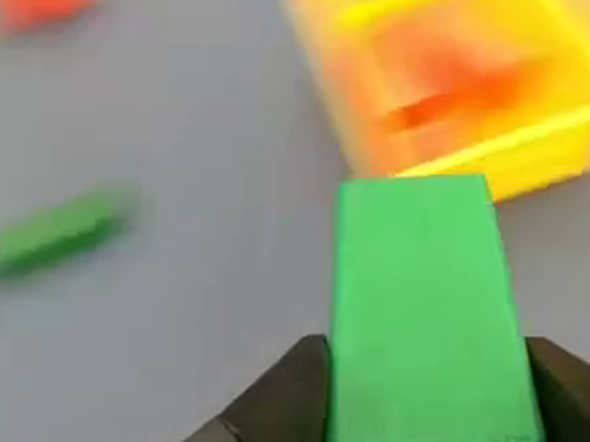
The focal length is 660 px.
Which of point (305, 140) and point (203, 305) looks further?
point (305, 140)

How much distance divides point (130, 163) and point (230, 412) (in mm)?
310

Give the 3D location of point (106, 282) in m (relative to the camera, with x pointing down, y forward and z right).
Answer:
(0.030, 0.325, -0.090)

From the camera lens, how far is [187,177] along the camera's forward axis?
354 millimetres

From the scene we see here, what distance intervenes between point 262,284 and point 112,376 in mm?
77

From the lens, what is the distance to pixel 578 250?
0.893 feet

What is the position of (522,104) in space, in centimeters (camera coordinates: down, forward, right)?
(-5.8, 31.9, 11.3)

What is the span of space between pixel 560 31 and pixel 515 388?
254 mm

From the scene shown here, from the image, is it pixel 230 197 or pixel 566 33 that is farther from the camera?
pixel 230 197

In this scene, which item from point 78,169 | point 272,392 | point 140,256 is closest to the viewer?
point 272,392

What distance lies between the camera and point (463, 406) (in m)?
0.09

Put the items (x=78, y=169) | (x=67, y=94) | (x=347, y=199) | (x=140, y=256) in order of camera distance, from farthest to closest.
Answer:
(x=67, y=94) > (x=78, y=169) > (x=140, y=256) > (x=347, y=199)

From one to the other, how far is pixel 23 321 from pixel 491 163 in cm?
23.0

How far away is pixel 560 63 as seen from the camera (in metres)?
0.30

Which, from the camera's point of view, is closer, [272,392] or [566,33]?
[272,392]

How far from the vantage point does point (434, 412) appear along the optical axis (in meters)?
0.09

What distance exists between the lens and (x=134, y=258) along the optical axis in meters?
0.33

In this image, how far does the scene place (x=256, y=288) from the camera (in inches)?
11.89

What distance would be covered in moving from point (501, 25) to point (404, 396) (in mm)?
271

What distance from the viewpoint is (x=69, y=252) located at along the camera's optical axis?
0.34m

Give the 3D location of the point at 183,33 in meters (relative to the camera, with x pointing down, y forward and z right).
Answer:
(-0.118, 0.428, -0.069)

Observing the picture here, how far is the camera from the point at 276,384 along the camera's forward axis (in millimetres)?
84

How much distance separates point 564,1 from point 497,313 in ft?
0.78
